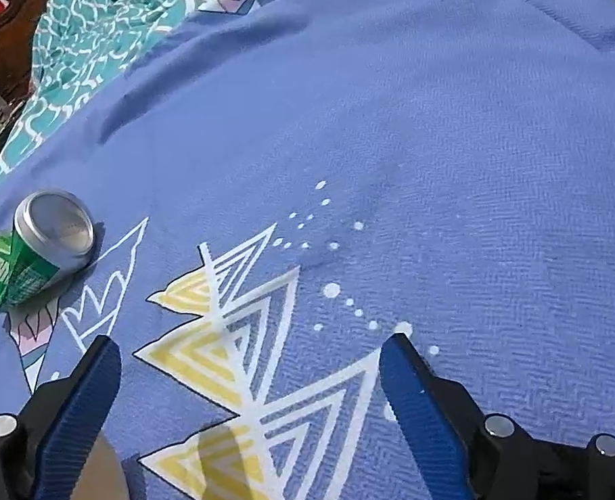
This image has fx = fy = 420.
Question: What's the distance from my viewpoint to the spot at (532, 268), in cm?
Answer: 12.1cm.

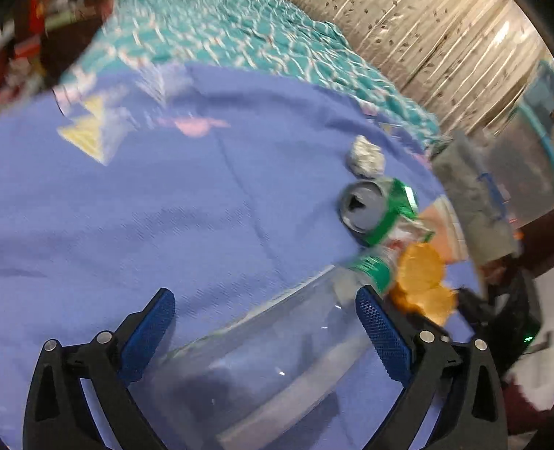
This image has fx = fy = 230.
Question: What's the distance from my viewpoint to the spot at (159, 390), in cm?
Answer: 9.1cm.

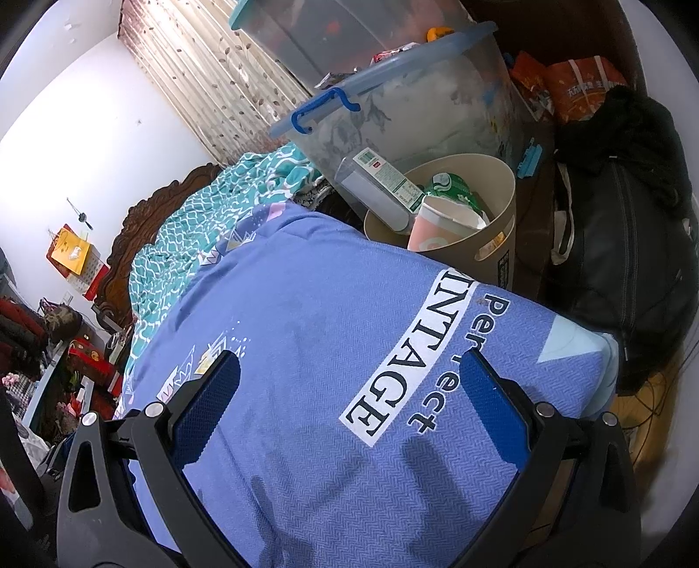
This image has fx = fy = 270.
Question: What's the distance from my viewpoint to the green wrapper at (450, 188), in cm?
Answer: 34.8cm.

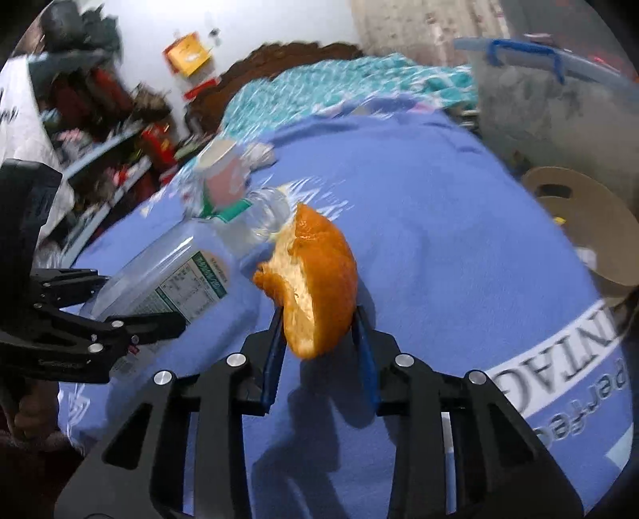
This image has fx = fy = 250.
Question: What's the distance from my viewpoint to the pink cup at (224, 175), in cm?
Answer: 27.9cm.

